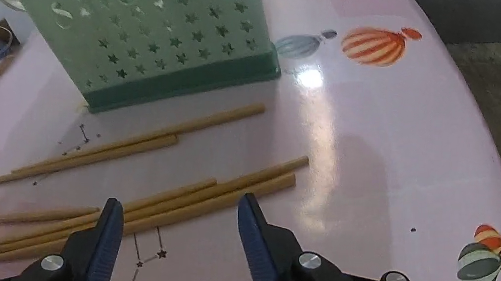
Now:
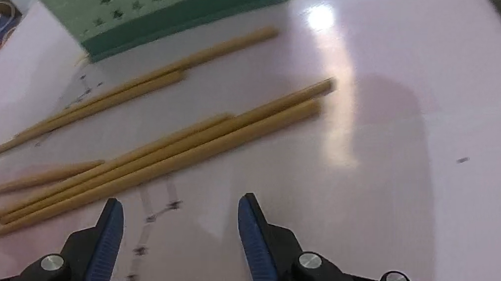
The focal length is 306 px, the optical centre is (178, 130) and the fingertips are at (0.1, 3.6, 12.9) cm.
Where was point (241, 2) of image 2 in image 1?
[235, 77]
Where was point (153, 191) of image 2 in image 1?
[144, 241]
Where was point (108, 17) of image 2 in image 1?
[112, 75]
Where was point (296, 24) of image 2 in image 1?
[283, 102]
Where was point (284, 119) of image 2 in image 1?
[264, 188]
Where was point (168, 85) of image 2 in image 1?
[163, 147]
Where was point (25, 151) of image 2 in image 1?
[22, 187]
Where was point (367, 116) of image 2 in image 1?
[336, 189]
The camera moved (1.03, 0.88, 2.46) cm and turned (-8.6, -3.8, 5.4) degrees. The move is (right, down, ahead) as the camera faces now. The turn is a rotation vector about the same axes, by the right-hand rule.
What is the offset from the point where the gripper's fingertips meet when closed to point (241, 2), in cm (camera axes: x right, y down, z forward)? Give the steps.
Same point in image 1: (235, 77)
Lens distortion: too large to triangulate
Depth ≈ 20.2 cm
Right of the camera ≈ 4.5 cm
Down from the camera ≈ -9.2 cm
Offset = (right, down, depth) - fingertips = (4.5, -9.2, 20.2) - (0.1, 3.6, 12.9) = (4.4, -12.8, 7.3) cm
Between the fingers? no
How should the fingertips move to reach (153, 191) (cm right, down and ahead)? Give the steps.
Same point in image 1: (144, 241)
Lens distortion: small
Corrected for the turn = (144, 241) rotated by (8.6, 3.8, -5.4) degrees = (173, 193)
Disparity in x = 173 - 153 = 20 px
Pixels from centre = 173 - 178 = -5 px
Depth = (focal length * move right - pixels from centre * move ahead) / disparity = (306 * 1.03 - (-5) * 2.46) / 20 = (315.18 - (-12.3)) / 20 = 327.48 / 20 = 16.4 cm
Right of the camera = (x - centre x) * depth / focal length = (153 - 178) * 16.4 / 306 = -1.3 cm
Down from the camera = (y - centre y) * depth / focal length = (191 - 130) * 16.4 / 306 = 3.3 cm
Offset = (right, down, depth) - fingertips = (-1.3, 3.3, 16.4) - (0.1, 3.6, 12.9) = (-1.4, -0.3, 3.5) cm
Between the fingers? no
